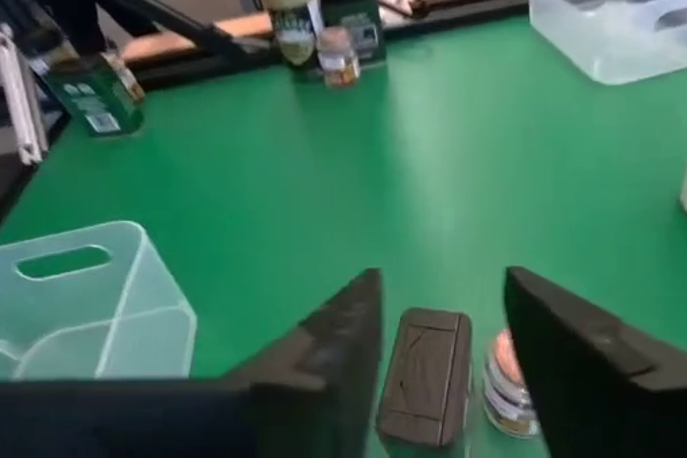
**Check the distance from my fingertips to the spice jar seen at (x=338, y=58).**
42.0 cm.

